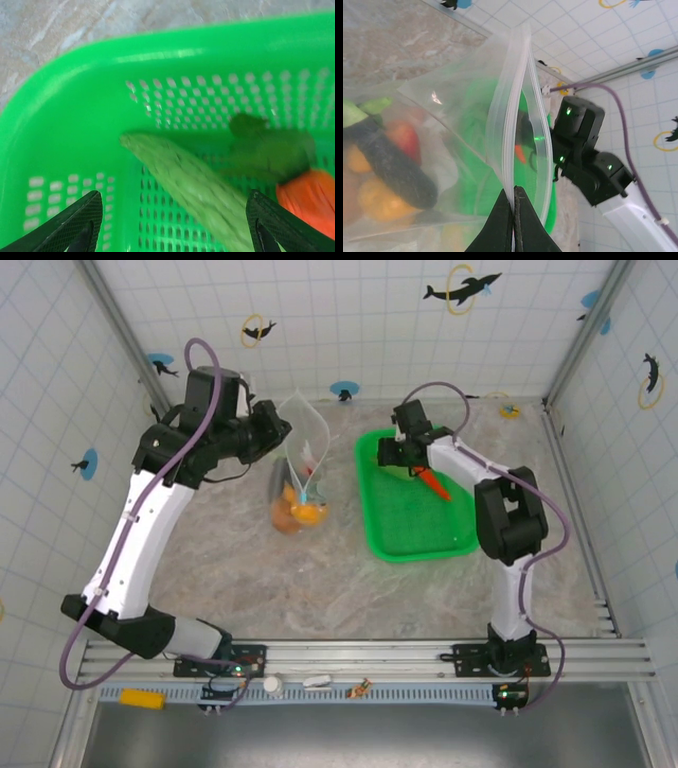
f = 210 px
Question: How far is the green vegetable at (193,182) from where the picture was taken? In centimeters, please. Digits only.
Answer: 13.0

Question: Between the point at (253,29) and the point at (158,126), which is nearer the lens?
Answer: point at (253,29)

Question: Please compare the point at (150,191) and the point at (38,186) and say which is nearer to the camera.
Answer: point at (38,186)

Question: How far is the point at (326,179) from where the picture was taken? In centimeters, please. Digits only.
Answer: 11.5

